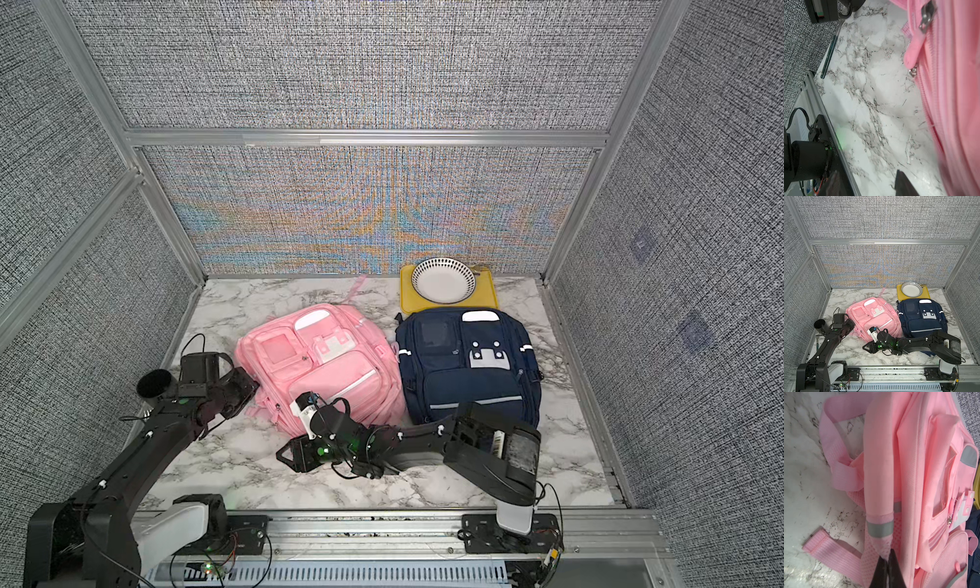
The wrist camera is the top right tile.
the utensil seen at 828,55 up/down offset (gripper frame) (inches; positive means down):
-1.3
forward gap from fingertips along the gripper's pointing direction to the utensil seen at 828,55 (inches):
13.4
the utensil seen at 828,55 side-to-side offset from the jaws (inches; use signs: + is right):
-4.5
